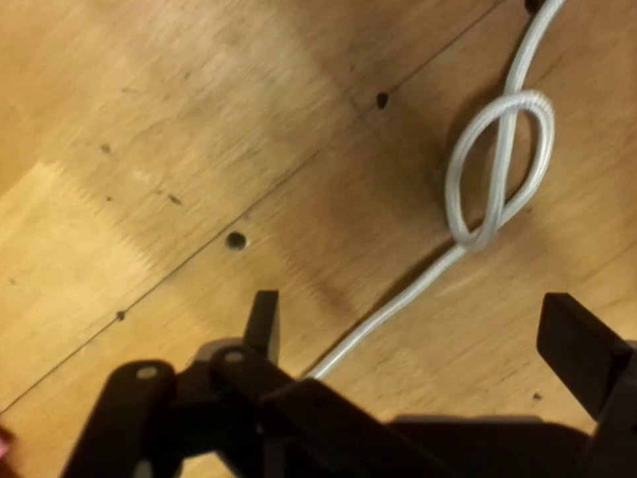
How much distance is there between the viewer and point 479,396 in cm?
24.4

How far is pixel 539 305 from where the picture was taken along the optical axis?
0.753 ft

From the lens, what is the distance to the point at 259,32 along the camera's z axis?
0.661 ft

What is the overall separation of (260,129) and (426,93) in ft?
0.24

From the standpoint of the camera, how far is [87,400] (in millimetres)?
254

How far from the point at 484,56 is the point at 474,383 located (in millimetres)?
153

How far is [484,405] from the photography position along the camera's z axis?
0.24 m

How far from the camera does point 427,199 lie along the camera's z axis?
21.8cm

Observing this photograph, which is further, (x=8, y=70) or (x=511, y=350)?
(x=511, y=350)

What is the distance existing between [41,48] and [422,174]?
0.562ft

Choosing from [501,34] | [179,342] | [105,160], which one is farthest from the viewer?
[179,342]

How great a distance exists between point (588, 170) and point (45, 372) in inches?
10.93

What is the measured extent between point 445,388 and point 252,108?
6.44 inches

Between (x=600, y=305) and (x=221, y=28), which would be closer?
(x=221, y=28)

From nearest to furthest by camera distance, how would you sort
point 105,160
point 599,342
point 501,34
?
point 599,342 → point 501,34 → point 105,160

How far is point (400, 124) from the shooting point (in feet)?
0.69

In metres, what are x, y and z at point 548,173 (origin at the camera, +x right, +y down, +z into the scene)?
(0.100, -0.029, 0.213)

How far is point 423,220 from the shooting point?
0.22m

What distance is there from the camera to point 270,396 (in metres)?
0.09

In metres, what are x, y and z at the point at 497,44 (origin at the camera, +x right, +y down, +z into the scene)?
(0.073, -0.079, 0.199)

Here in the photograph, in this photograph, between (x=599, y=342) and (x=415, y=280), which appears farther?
(x=415, y=280)

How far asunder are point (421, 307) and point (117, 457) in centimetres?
17.1

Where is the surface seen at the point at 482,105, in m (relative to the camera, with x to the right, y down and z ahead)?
(0.069, -0.056, 0.206)
